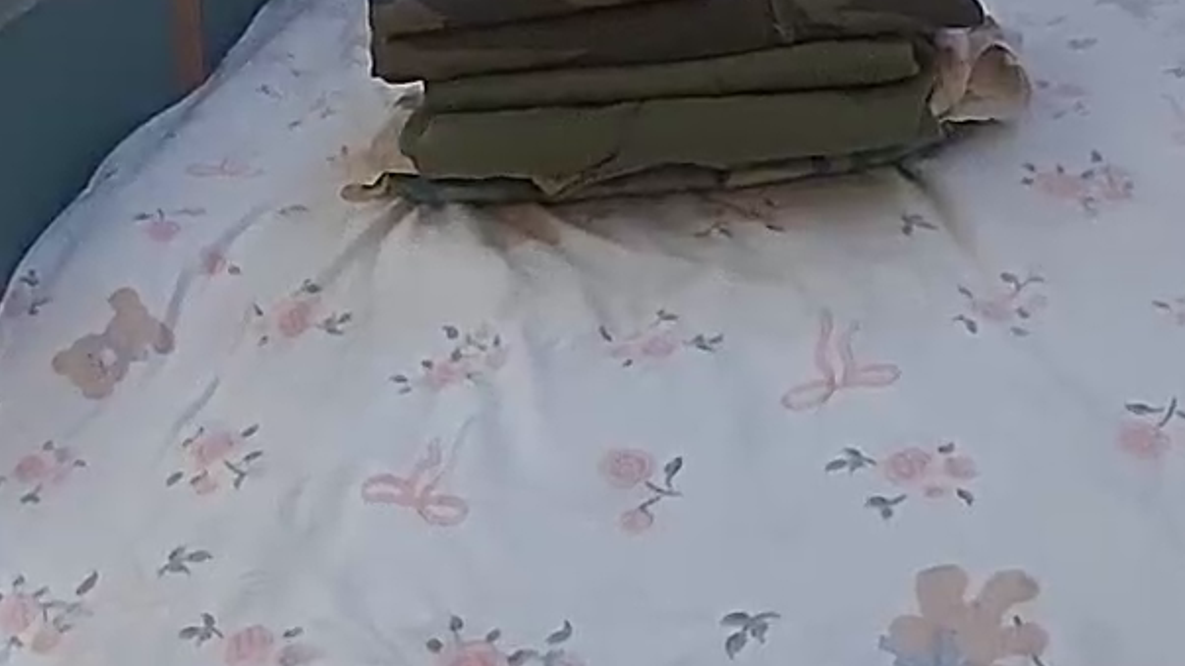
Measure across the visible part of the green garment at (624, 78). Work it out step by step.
Actual size ≈ 24.5 cm
Edge pixels: (422, 93), (920, 57)
Size in the image = sqrt((920 - 422)^2 + (93 - 57)^2) = 499 px
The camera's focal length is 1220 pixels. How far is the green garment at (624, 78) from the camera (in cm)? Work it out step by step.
Distance = focal length * actual size / size in the image = 1220 * 24.5 / 499 = 59.9 cm
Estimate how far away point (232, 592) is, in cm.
41.5
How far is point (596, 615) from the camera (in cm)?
38.7
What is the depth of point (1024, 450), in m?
0.433
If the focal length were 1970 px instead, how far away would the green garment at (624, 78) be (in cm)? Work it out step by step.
Distance = focal length * actual size / size in the image = 1970 * 24.5 / 499 = 96.7 cm
